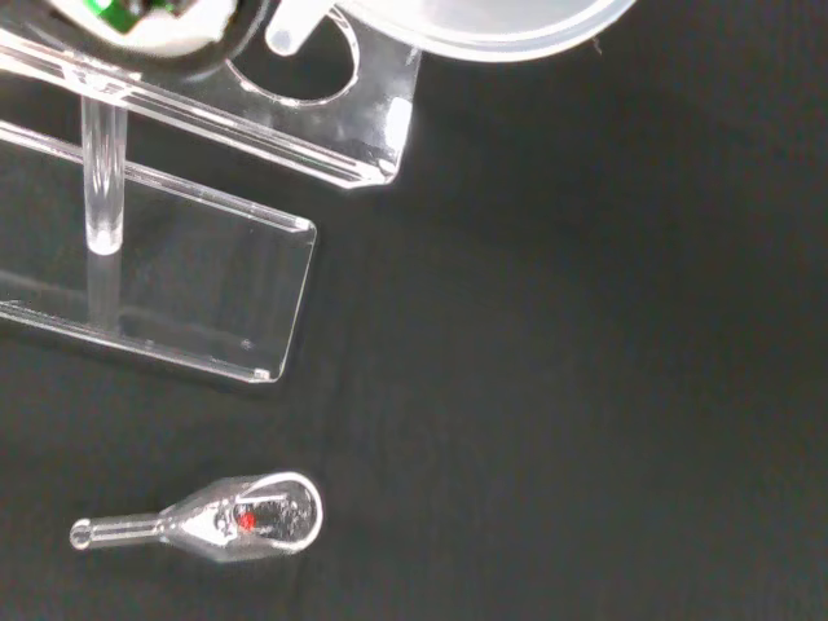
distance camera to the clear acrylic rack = 387 mm
